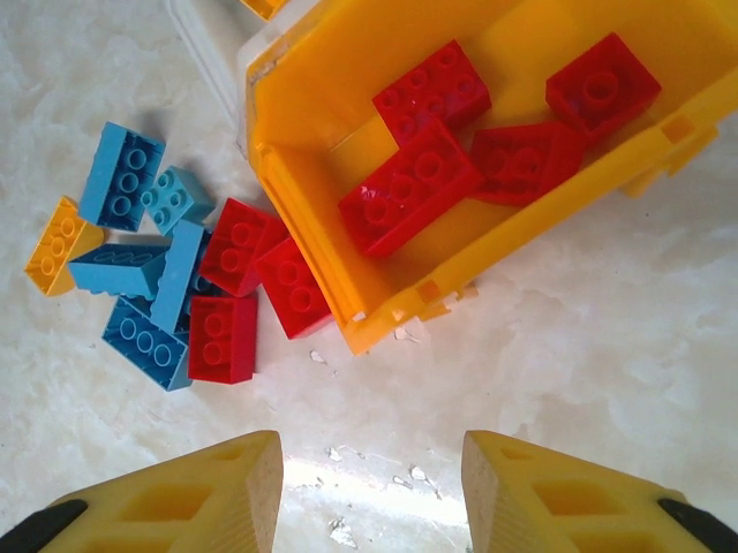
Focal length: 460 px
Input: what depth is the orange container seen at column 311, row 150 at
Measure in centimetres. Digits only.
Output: 24.2
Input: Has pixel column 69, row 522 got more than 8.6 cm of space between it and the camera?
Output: no
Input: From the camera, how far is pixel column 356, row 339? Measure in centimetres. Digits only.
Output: 20.0
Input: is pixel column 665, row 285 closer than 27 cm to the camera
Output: yes
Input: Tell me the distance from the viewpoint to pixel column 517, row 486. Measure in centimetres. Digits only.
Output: 6.7
